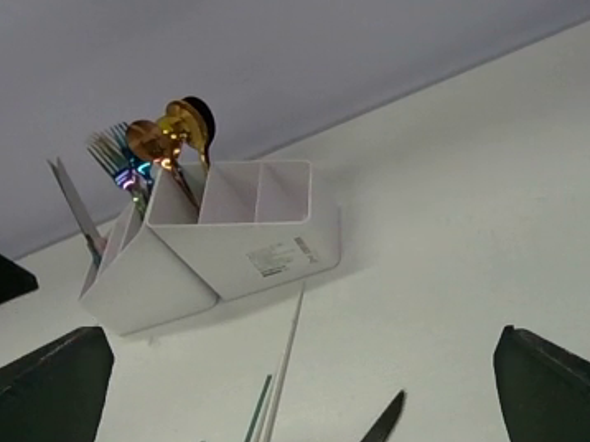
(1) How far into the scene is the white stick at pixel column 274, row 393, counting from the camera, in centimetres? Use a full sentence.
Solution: Relative to the camera, the white stick at pixel column 274, row 393 sits at a depth of 58.6 cm.
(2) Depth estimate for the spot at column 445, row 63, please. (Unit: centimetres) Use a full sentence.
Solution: From where the picture was taken, the spot at column 445, row 63 is about 79.7 cm away.
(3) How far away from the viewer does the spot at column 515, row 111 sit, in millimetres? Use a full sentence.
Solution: The spot at column 515, row 111 is at a depth of 684 mm.
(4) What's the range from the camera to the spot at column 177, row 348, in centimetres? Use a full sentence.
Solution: The camera sees the spot at column 177, row 348 at a depth of 69.3 cm.
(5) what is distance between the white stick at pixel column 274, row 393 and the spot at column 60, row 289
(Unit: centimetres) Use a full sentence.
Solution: A string stretched from the white stick at pixel column 274, row 393 to the spot at column 60, row 289 would measure 44.1 cm.
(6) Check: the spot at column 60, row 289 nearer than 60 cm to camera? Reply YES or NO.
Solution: NO
